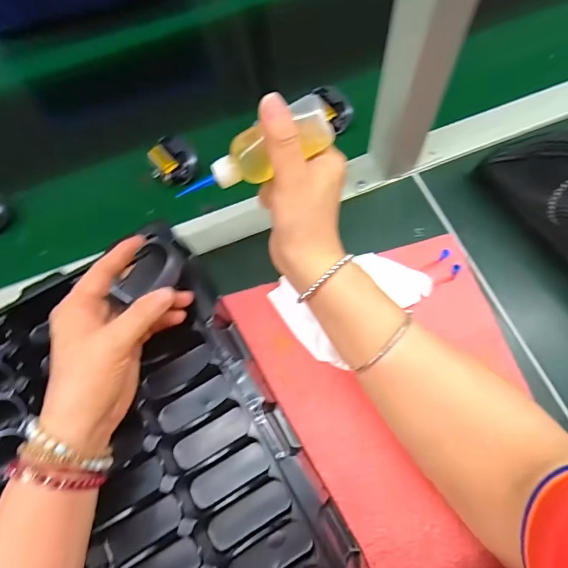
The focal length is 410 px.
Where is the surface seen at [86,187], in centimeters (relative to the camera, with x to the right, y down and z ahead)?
(-25.6, -12.5, 53.6)

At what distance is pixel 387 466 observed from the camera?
316mm

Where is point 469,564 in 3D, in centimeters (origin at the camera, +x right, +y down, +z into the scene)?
(13.0, 19.7, 29.1)

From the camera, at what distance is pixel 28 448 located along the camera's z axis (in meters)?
0.254

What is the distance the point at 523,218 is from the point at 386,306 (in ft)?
0.614

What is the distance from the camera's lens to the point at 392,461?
31.7 cm

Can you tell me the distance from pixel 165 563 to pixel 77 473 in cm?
11.7

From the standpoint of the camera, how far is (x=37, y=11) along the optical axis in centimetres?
54.5

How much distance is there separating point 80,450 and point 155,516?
0.386 feet

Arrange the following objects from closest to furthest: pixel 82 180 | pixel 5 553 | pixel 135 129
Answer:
pixel 5 553
pixel 82 180
pixel 135 129

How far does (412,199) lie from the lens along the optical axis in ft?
1.355

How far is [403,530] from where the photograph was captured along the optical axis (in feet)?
0.995

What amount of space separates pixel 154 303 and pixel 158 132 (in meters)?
0.679

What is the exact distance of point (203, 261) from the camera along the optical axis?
15.48 inches

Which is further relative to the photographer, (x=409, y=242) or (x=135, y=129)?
(x=135, y=129)

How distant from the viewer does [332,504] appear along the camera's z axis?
0.307 m

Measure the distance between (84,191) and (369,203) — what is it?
14.36 inches

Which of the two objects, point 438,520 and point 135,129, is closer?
point 438,520

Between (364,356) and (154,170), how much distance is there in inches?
11.33

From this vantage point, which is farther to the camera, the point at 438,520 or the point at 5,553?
the point at 438,520

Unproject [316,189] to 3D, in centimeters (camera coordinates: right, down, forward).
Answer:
(2.2, -6.5, 28.6)

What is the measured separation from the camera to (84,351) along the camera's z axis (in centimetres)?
26.5

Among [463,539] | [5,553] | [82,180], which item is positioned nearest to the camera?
[5,553]
